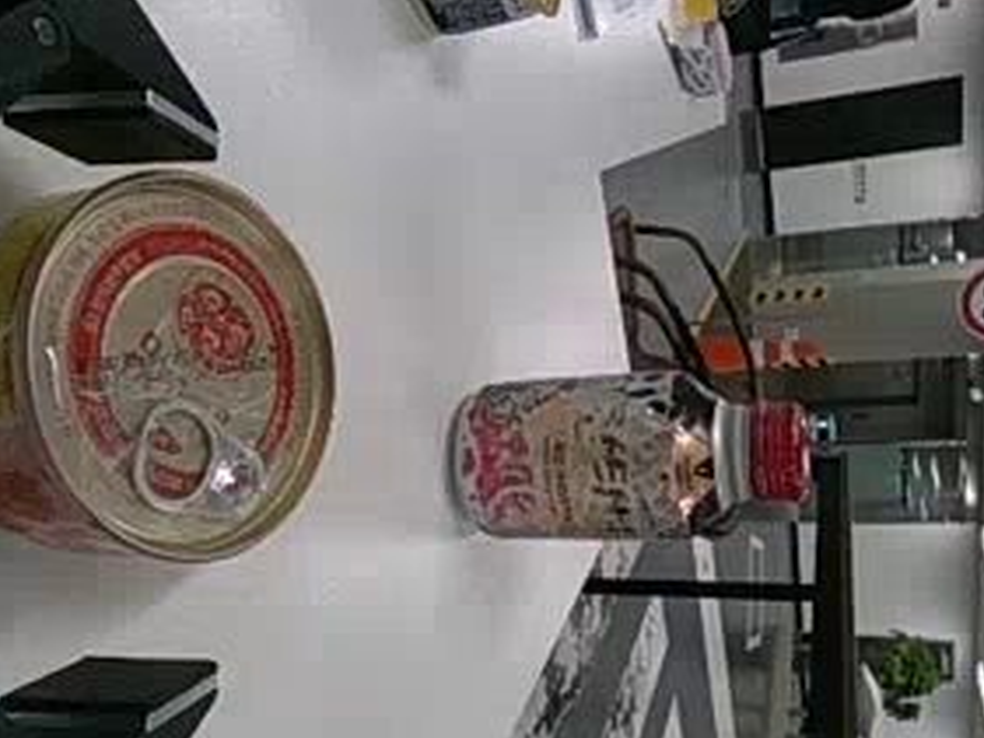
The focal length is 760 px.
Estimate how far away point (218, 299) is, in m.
0.153
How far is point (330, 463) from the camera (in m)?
0.230
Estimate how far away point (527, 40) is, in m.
0.396
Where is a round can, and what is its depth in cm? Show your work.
Location: (134, 379)
Edges: (136, 176), (136, 550)
Apparent size = 550 − 176 = 374 px
Real size ≈ 6.7 cm
Depth = focal length × real size ÷ apparent size = 760 × 6.7 ÷ 374 = 13.6 cm
